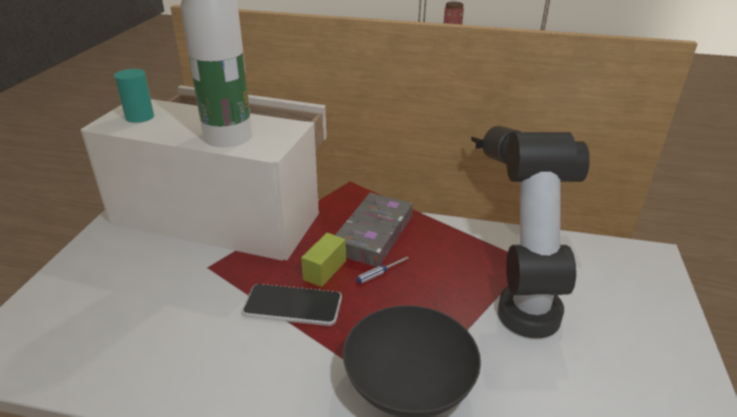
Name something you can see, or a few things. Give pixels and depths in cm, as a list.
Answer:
- block (323, 259): 97.8 cm
- screwdriver (375, 272): 101.1 cm
- phone (293, 304): 94.5 cm
- box (375, 228): 108.4 cm

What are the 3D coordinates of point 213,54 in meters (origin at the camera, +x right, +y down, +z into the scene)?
(-0.246, -0.244, 0.888)

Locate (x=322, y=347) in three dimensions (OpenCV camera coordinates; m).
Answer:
(-0.073, 0.219, 0.878)

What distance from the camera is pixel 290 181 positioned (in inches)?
39.53

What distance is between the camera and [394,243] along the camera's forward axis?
109.9 cm

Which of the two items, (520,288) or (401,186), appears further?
(401,186)

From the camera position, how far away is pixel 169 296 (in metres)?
0.97

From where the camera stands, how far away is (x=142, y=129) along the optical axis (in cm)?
103.4

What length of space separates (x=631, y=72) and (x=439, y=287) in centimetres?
66.2

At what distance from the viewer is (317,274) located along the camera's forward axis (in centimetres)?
98.4

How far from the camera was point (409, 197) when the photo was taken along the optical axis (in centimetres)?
151.4

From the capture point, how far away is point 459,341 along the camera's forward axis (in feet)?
2.75

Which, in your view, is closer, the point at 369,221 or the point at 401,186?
the point at 369,221

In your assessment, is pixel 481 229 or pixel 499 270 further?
pixel 481 229

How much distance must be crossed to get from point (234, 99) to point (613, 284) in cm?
74.2

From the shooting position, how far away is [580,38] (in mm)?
1201

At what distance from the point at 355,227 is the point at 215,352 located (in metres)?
0.36

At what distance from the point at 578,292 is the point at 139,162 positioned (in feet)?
2.71
